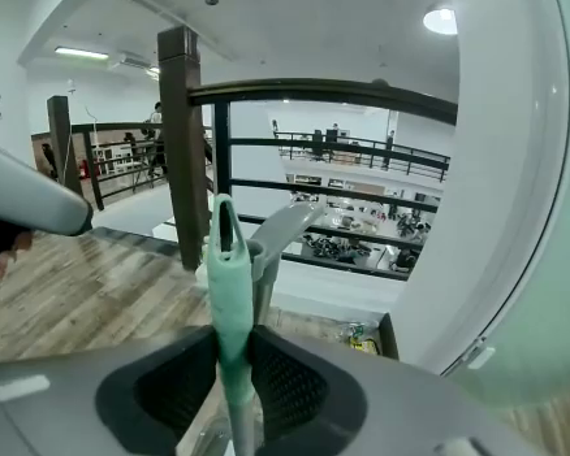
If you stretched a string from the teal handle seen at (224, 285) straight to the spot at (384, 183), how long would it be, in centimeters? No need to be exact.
About 658 cm.
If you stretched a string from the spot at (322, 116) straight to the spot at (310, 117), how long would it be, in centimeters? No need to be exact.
About 33 cm.
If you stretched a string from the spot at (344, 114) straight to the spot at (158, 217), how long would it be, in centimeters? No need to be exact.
About 541 cm.
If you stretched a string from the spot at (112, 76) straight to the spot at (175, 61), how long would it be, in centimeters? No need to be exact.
About 557 cm.
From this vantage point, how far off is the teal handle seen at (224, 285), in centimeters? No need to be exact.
About 9 cm.
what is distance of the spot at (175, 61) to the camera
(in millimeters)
About 600 mm.
